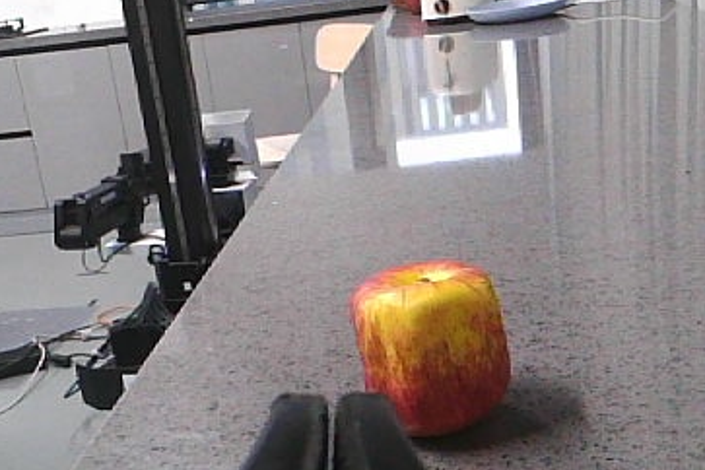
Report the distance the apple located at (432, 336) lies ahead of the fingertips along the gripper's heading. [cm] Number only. 23.1
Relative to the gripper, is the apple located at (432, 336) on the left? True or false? False.
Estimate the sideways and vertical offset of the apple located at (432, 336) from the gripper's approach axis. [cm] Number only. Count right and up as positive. [4.1, -10.5]
